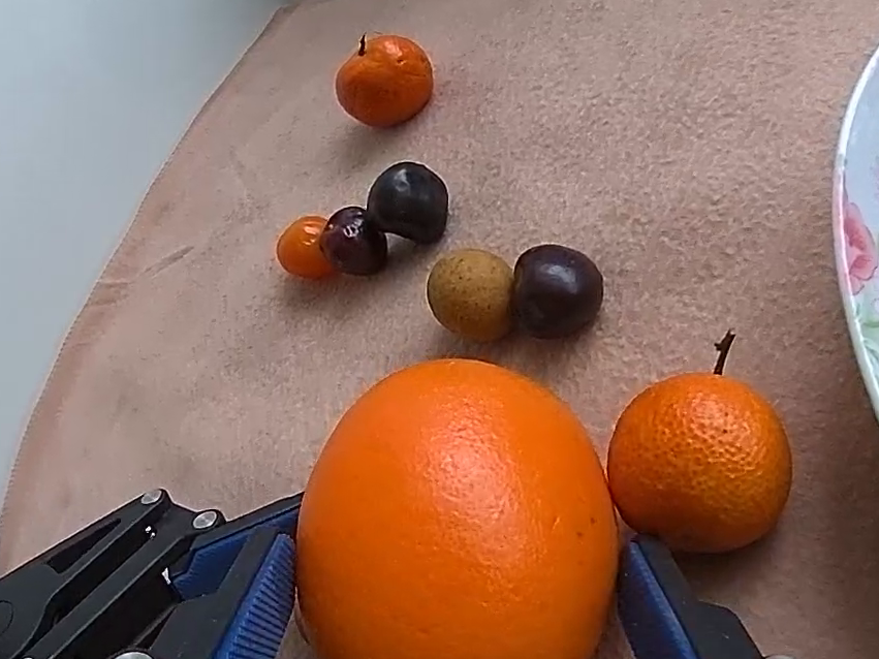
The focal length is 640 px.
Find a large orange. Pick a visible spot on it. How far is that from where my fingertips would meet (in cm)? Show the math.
Where the fingertips would meet: pixel (457, 557), depth: about 12.9 cm
Large orange: pixel (456, 520), depth: about 9.7 cm
Ahead = object depth - fingertip depth = 9.7 - 12.9 = -3.2 cm
Right of the fingertips: about 0.0 cm
Down from the fingertips: about -1.5 cm
Straight-line distance = sqrt(ahead^2 + right^2 + down^2) = sqrt((-3.2)^2 + 0.0^2 + (-1.5)^2) = 3.5 cm
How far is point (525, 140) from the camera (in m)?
0.203
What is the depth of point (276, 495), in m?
0.202
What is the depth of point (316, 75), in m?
0.317
